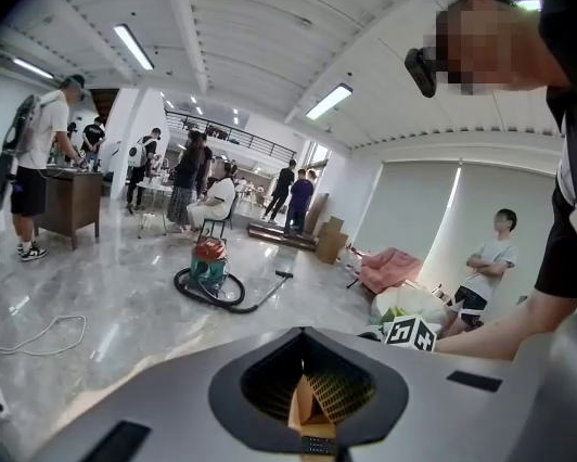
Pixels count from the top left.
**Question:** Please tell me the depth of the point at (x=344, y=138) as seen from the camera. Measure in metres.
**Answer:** 3.597 m

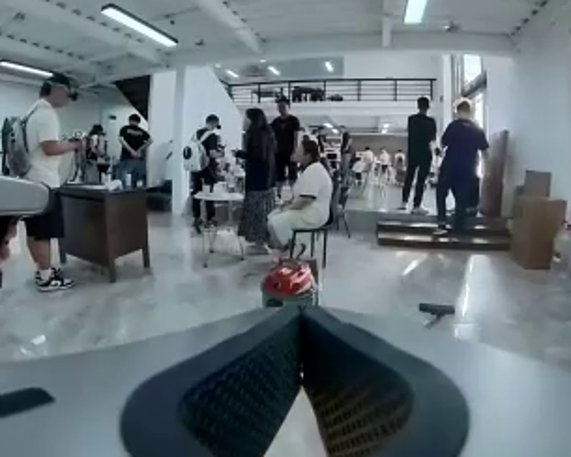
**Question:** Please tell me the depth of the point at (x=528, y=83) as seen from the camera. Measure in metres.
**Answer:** 2.581 m

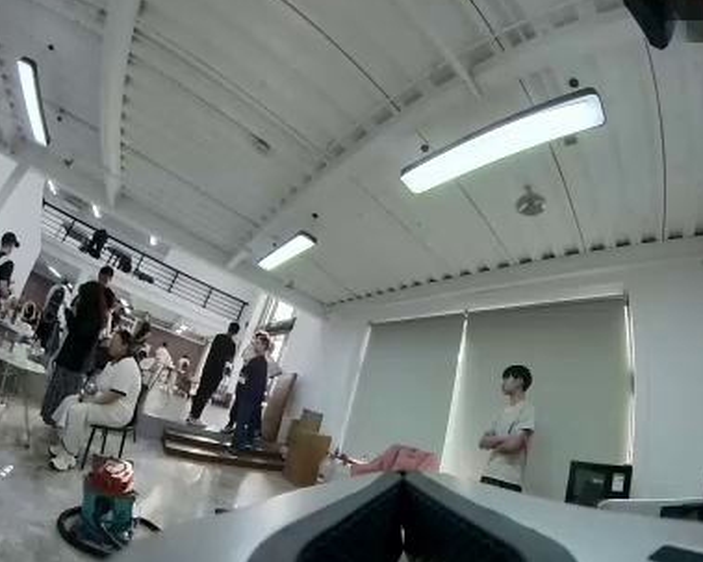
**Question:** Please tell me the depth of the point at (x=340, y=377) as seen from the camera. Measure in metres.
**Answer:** 4.168 m

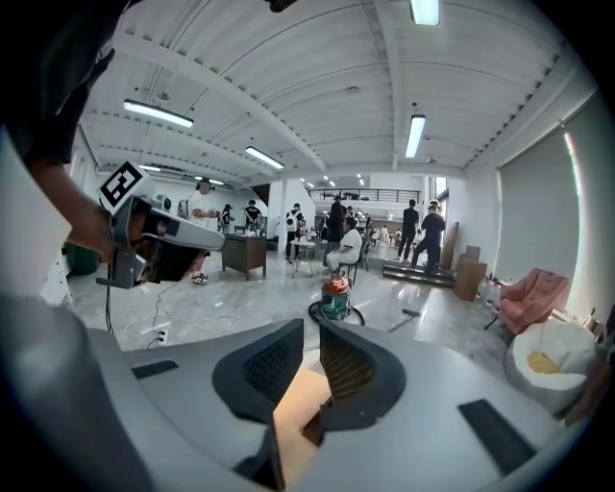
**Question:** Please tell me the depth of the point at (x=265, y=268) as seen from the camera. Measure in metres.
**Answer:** 2.662 m

